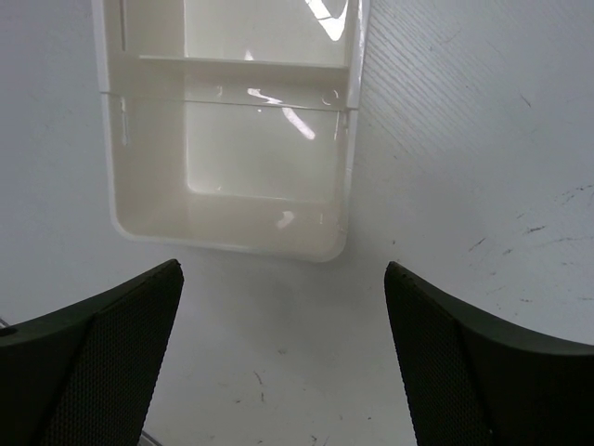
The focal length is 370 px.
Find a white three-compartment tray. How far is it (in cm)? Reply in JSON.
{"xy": [229, 97], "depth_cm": 28.1}
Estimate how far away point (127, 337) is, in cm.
10.3
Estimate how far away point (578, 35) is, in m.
0.25
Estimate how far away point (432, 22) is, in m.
0.26
